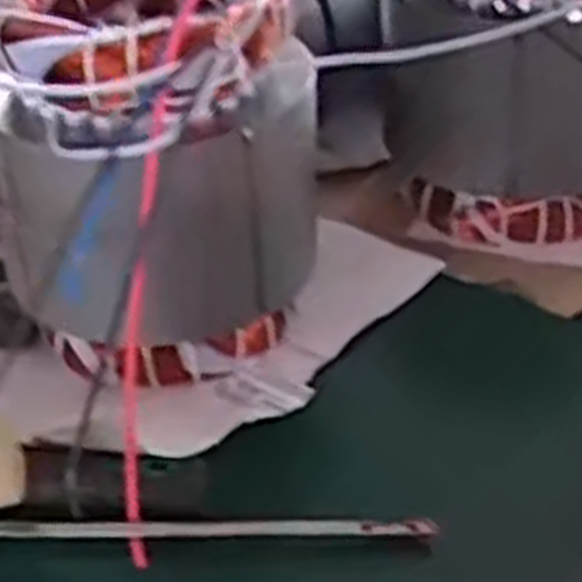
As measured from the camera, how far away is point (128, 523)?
0.52 metres

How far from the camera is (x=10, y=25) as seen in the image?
0.54 meters

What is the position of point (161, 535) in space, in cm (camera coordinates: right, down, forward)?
(-5.6, 10.5, 51.6)

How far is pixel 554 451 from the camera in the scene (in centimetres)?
72.3

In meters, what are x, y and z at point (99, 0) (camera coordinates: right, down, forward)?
(-0.095, -0.144, 0.621)

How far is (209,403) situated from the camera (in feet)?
1.96

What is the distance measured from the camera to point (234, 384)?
61.3cm

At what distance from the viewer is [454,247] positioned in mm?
726

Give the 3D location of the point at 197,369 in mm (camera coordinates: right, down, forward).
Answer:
(-47, 39, 609)

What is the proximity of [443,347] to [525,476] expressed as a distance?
0.10 meters

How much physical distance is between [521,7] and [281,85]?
0.519 ft

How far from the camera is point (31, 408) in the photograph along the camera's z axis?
1.990 ft

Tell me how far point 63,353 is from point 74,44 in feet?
0.56

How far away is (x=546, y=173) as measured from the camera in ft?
2.32

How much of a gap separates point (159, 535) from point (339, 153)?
36.4 cm

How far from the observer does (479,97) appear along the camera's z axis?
68.6cm

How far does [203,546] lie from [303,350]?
0.492ft

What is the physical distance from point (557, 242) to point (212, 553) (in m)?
0.32
